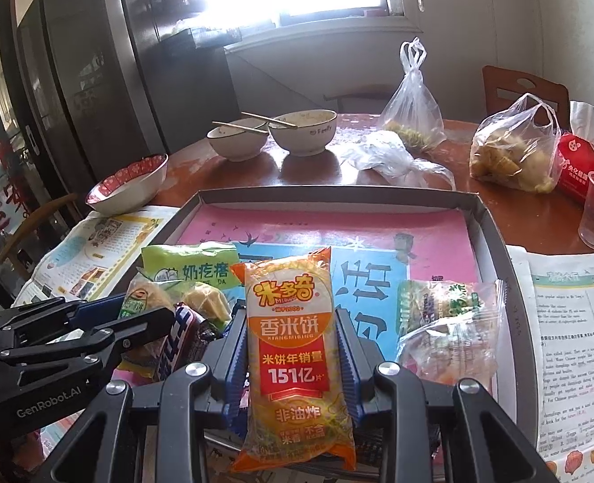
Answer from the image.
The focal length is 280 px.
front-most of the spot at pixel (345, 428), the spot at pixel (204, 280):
the spot at pixel (345, 428)
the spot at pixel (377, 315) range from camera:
0.177 m
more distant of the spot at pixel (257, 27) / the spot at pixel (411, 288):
the spot at pixel (257, 27)
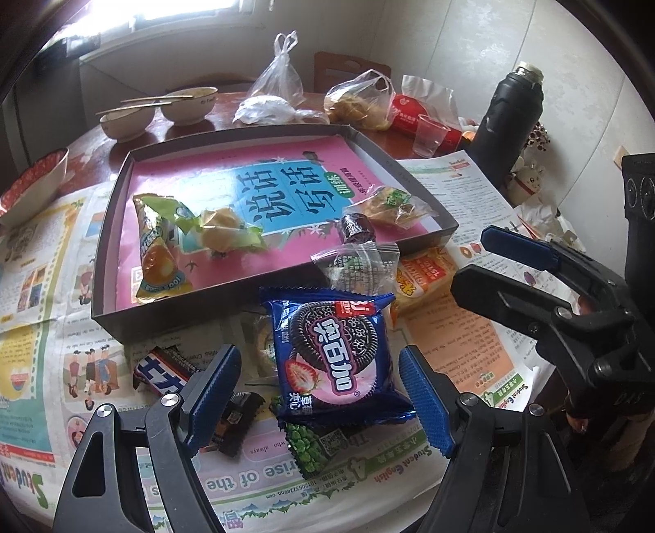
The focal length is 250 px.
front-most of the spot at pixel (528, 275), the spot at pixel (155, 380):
the spot at pixel (155, 380)
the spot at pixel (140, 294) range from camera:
0.128 m
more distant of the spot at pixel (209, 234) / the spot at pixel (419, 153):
the spot at pixel (419, 153)
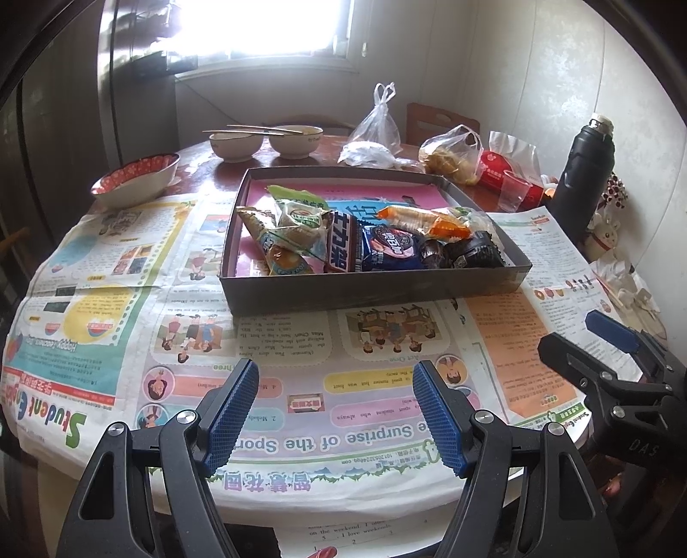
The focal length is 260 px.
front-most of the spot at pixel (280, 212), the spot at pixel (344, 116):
the spot at pixel (280, 212)
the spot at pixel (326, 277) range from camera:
0.184 m
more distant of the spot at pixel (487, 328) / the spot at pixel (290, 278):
the spot at pixel (487, 328)
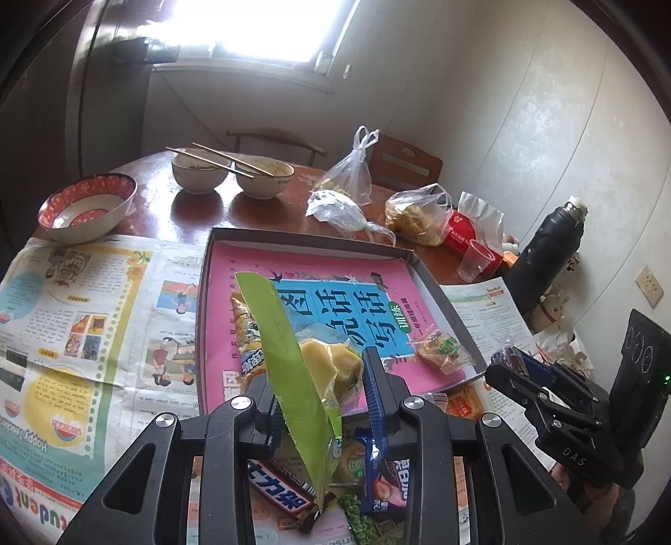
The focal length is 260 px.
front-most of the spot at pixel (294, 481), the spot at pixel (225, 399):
the spot at pixel (294, 481)
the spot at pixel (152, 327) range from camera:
0.205 m
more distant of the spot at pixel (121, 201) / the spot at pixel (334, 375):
the spot at pixel (121, 201)
